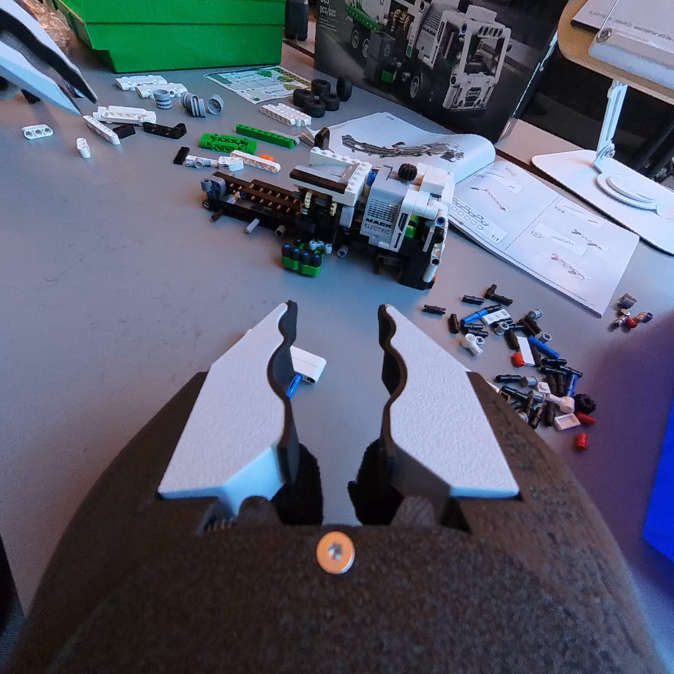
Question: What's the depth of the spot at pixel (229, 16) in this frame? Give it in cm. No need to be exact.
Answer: 46 cm

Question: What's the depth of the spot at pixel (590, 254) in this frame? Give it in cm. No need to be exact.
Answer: 31 cm

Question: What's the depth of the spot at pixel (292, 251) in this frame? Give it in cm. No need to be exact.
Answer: 23 cm

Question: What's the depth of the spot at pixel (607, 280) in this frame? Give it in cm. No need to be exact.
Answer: 29 cm

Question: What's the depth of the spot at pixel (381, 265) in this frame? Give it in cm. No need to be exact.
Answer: 25 cm

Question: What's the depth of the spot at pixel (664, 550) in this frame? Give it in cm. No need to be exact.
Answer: 15 cm

